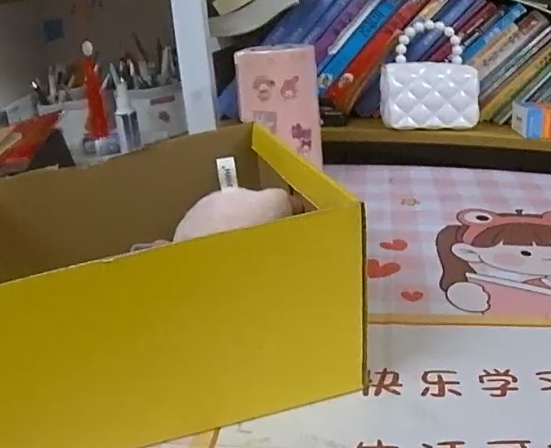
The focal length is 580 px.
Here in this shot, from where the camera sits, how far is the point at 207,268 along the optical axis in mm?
271

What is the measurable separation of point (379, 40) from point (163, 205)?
0.427m

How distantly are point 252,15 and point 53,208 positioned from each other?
0.415m

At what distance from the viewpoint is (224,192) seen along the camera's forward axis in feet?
1.172

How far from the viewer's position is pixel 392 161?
2.485 ft

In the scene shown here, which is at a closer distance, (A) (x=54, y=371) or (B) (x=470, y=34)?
(A) (x=54, y=371)

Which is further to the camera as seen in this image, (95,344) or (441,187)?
(441,187)

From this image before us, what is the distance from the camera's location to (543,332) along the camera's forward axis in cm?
36.8

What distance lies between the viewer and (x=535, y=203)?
59.0 cm

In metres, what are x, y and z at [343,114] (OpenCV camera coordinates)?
(0.089, -0.148, 0.768)

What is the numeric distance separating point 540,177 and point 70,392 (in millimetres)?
605

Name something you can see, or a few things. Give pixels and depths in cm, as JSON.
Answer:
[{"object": "pink checked table mat", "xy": [539, 418], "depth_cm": 29.2}, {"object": "pink plush toy", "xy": [228, 211], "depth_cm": 34.6}, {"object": "yellow cardboard box", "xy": [151, 332], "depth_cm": 27.4}]

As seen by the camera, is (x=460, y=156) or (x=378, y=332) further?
(x=460, y=156)

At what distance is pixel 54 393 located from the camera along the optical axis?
10.64 inches

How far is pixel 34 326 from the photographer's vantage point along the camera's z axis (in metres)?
0.255

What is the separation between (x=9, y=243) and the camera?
17.22 inches

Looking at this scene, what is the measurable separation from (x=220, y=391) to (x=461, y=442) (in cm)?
13.3

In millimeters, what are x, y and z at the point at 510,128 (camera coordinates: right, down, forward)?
(307, -139, 729)
